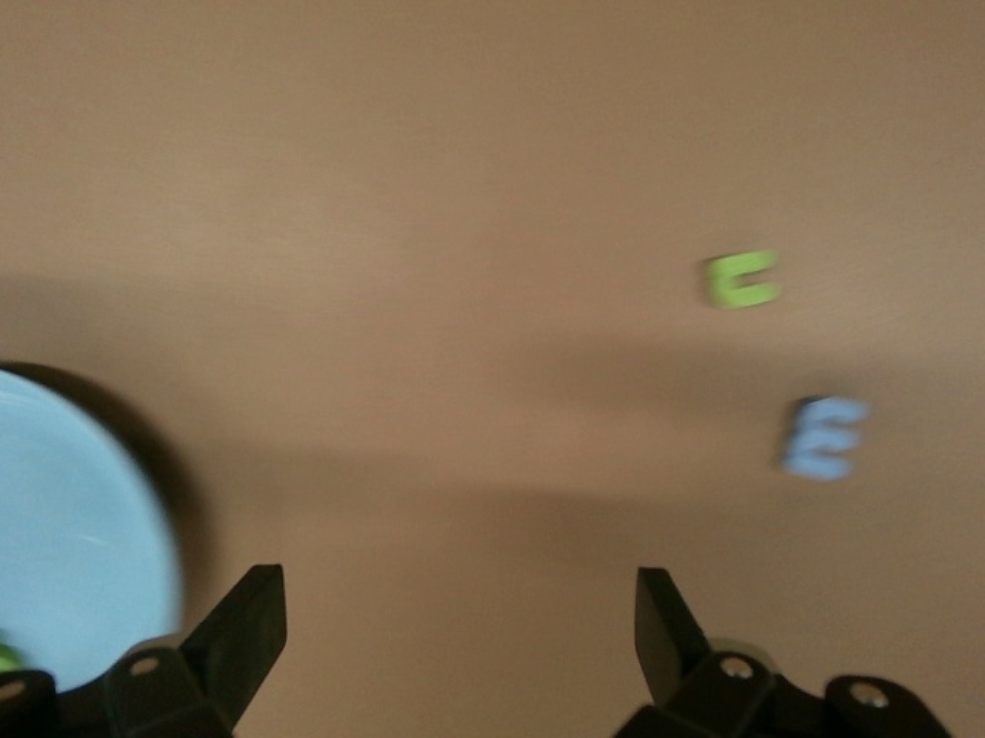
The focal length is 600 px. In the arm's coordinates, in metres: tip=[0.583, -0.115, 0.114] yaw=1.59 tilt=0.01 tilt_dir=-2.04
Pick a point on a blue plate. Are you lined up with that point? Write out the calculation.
Blue plate: at (90, 572)
Going straight down, the gripper lands at: (479, 485)
Error right in the picture ≈ -0.189 m
Error up in the picture ≈ -0.040 m
Picture right, in the arm's axes = (cos(yaw), sin(yaw)) = (cos(1.59), sin(1.59)) = (-0.019, 1.000)
Picture up, in the arm's axes = (-sin(yaw), cos(yaw)) = (-1.000, -0.019)
Move = error right × picture right + error up × picture up = -0.189 × (-0.019, 1.000) + (-0.040) × (-1.000, -0.019) = (0.044, -0.188) m
Goal = tip + move = (0.583, -0.115) + (0.044, -0.188) = (0.627, -0.303) m
Distance to move = √(0.044² + (-0.188)²) = 0.193 m
Lined up (within 0.02 m)? 0.193 ≥ 0.02, so no
